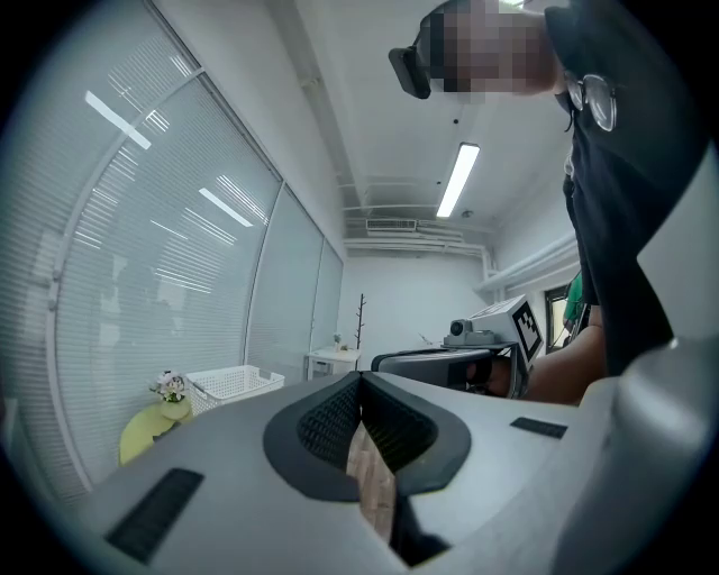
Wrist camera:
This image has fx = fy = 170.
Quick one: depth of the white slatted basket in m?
Close to 0.63 m.
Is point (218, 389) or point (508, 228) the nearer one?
The closer one is point (218, 389).
